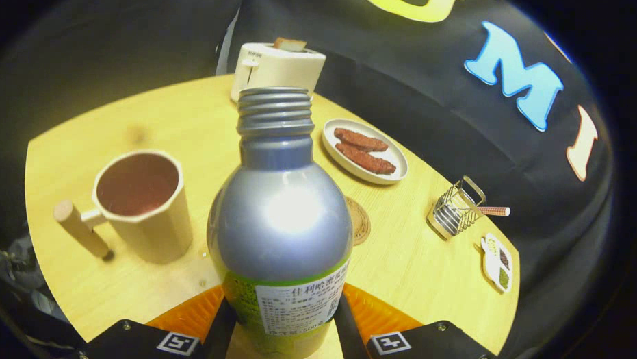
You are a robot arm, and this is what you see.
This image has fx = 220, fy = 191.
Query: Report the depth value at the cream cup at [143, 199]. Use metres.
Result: 0.203
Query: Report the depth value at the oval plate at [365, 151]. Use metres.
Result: 0.476
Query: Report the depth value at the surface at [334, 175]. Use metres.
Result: 0.405
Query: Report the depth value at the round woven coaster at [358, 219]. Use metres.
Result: 0.334
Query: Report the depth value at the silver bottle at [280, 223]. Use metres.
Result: 0.072
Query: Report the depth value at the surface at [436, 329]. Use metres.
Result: 0.066
